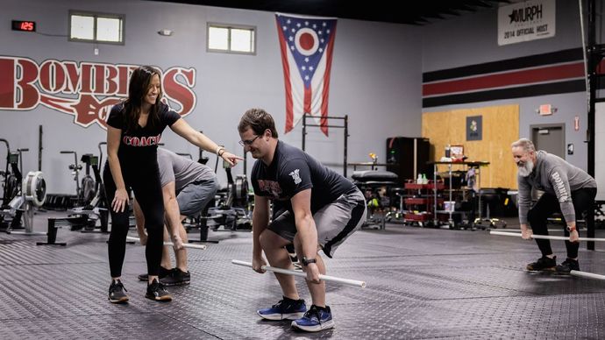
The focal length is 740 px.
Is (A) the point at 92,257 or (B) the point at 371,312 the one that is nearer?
(B) the point at 371,312

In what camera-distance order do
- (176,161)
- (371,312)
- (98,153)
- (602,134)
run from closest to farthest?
(371,312) → (176,161) → (602,134) → (98,153)

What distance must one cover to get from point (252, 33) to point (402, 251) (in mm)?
9990

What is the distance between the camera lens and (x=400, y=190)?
47.2 feet

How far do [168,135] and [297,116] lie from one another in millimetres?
3055

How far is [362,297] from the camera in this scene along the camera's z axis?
4676 millimetres

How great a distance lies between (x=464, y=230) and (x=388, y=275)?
20.4 feet

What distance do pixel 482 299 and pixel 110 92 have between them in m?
12.6

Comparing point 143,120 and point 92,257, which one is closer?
point 143,120

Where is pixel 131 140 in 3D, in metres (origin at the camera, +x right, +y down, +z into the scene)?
(-0.96, -0.17, 4.16)

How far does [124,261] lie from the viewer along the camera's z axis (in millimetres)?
6500

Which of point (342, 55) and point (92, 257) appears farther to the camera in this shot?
point (342, 55)

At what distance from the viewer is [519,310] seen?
429cm

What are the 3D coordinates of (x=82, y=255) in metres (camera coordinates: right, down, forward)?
(-2.05, 0.80, 6.90)

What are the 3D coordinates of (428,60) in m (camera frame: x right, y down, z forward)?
(3.17, -2.78, 18.69)

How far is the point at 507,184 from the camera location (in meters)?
16.2

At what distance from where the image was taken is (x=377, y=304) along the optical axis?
4414mm

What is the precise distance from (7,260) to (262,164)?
12.0 feet

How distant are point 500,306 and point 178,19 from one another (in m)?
13.2

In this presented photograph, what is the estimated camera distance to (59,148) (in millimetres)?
15438

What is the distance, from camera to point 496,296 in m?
4.84

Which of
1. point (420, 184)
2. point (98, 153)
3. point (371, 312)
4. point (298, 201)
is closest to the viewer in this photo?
point (298, 201)

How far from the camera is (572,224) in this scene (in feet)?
18.9
